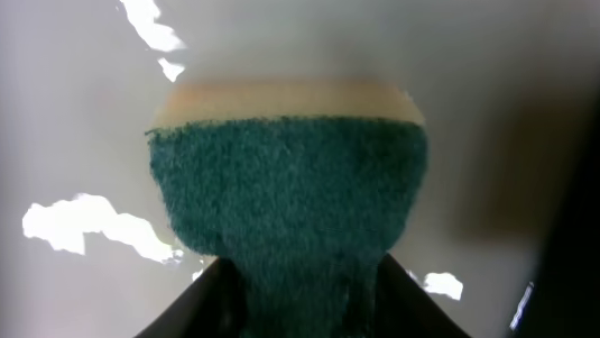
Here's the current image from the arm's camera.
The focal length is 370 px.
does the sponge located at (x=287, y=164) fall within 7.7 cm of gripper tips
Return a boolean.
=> True
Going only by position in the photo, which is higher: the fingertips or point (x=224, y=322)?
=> The fingertips
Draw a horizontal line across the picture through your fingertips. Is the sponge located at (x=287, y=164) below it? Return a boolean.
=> False
